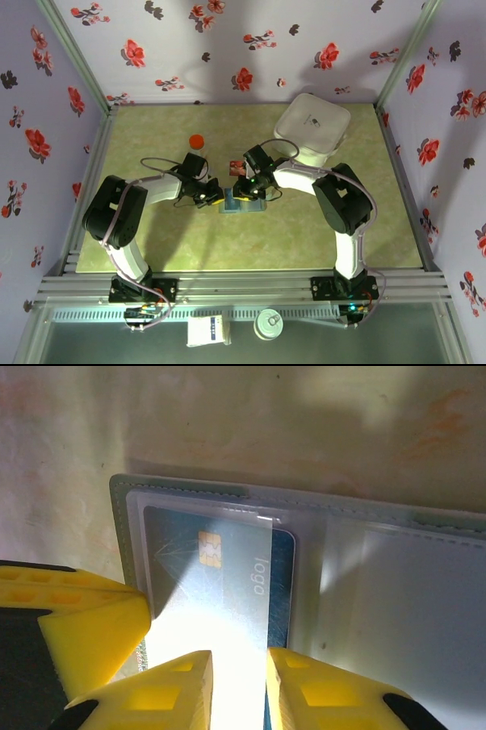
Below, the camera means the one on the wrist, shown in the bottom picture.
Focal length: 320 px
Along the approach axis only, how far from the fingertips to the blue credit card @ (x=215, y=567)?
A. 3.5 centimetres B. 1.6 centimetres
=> B.
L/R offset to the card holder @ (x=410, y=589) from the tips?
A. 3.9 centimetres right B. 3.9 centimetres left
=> A.
